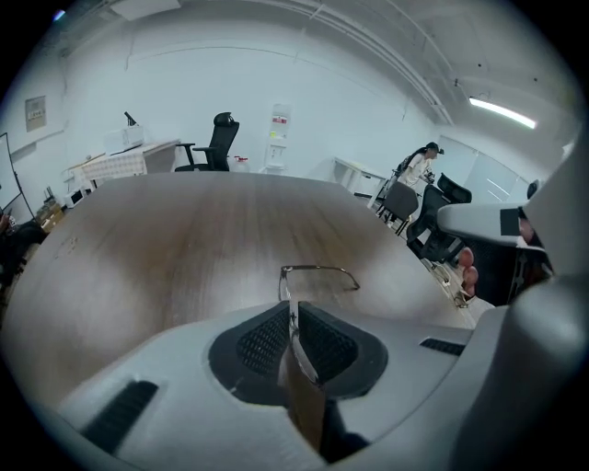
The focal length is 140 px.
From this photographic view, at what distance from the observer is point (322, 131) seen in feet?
6.33

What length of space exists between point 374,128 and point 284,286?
313.2cm

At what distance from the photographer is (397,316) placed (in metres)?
0.20

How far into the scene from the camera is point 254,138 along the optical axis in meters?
1.75

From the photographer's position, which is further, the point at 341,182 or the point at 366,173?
the point at 341,182

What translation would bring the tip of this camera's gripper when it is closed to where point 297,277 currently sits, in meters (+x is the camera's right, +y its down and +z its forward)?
(-0.003, 0.020, 0.116)

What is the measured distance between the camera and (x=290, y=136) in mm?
1884

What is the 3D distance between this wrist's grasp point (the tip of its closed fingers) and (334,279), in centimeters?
14.6

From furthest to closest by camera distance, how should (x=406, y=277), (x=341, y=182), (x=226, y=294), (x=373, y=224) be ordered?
(x=341, y=182)
(x=373, y=224)
(x=406, y=277)
(x=226, y=294)

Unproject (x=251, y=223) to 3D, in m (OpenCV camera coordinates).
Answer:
(-0.096, -0.023, 0.306)

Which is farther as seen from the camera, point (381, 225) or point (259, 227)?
point (381, 225)

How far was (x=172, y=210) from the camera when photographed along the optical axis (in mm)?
276

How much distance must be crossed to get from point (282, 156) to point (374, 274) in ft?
6.66

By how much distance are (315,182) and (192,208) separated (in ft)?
1.67

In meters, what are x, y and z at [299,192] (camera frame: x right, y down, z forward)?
(0.018, -0.147, 0.491)

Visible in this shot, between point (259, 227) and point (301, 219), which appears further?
point (301, 219)

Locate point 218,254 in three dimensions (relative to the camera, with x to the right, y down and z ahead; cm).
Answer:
(-13.1, 3.7, 22.3)

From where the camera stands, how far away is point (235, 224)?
0.29 meters

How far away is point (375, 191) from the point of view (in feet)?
6.54

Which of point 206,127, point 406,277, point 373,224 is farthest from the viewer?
point 206,127

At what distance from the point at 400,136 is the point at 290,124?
2.44m

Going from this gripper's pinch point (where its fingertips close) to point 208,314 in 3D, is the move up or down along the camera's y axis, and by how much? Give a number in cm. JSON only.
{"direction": "down", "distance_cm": 5.1}

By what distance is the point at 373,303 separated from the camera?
0.694 feet

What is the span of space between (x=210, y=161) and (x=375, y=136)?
2814mm

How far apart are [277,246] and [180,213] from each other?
0.25 metres

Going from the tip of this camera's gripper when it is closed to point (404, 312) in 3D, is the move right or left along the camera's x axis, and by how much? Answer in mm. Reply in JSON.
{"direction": "right", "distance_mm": 201}

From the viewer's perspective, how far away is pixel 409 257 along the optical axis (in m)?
0.34
